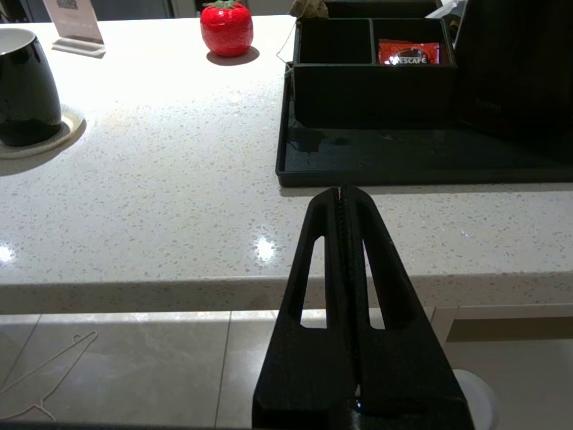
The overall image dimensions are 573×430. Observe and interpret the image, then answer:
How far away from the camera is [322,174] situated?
1.128 feet

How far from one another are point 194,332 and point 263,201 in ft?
3.297

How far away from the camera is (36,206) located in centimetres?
34.4

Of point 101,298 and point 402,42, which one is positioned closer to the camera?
point 101,298

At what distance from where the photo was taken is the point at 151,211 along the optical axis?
0.335 meters

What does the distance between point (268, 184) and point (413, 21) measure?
0.256 metres

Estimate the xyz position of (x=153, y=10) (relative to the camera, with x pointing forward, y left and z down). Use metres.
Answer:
(1.852, 0.597, -0.919)

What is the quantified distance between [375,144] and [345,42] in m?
0.132

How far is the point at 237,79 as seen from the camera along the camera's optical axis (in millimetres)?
513

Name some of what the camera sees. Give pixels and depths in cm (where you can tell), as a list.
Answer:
- matte black kettle (525, 56): 35.0 cm
- pale tea bag (311, 2)

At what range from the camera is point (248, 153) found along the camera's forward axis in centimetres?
39.2

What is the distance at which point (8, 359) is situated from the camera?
3.874ft

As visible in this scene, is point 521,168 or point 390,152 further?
point 390,152

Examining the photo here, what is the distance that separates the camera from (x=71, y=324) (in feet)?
4.167

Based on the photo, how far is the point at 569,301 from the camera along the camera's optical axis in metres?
0.290

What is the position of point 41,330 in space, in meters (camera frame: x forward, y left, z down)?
(1.243, 0.730, 0.345)

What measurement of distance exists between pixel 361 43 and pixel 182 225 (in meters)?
0.284

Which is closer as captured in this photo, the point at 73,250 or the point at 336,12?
the point at 73,250
